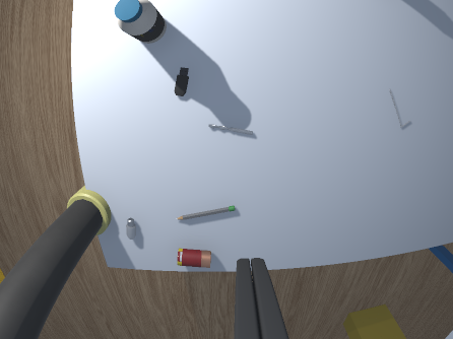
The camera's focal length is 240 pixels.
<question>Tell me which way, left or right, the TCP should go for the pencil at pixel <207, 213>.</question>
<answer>left</answer>
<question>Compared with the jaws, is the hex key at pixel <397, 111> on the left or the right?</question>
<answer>right</answer>
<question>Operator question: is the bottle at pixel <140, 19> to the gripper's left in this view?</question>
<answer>yes</answer>
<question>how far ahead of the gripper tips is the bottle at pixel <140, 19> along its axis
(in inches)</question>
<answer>7.6 in</answer>
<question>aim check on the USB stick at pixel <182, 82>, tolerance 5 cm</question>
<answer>no</answer>
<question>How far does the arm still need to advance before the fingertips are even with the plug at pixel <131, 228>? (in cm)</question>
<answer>25.5 cm</answer>
